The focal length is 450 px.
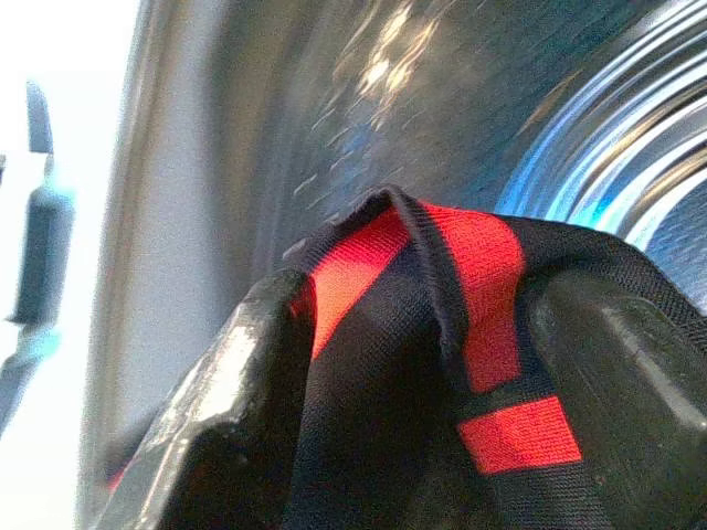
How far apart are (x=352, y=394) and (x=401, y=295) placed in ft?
0.077

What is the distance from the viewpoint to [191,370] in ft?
0.198

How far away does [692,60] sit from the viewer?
43.1 cm

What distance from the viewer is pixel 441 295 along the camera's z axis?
0.087m

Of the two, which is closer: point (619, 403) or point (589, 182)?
point (619, 403)

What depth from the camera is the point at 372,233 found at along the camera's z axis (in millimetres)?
98

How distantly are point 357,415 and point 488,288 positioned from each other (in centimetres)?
3.8

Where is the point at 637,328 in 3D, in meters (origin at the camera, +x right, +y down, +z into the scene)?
(0.043, 0.011, 0.066)

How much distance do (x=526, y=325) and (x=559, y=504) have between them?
0.118ft

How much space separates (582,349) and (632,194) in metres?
0.475

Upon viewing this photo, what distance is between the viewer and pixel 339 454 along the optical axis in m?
0.093

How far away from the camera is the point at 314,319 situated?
0.088 metres

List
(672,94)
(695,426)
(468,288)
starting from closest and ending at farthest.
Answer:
(695,426), (468,288), (672,94)

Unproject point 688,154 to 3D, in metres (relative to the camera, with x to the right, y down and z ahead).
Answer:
(0.342, -0.107, 0.450)

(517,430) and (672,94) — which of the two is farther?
(672,94)

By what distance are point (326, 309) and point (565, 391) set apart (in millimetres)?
51

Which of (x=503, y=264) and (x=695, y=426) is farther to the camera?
(x=503, y=264)

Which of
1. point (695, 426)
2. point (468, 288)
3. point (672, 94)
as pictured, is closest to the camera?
point (695, 426)

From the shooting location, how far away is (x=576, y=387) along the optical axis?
0.251 ft

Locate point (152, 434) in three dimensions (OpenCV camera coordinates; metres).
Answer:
(-0.025, 0.022, 0.055)

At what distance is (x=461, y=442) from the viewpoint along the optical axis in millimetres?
101

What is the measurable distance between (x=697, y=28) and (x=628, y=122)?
9.6 cm

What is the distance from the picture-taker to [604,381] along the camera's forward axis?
2.73 inches
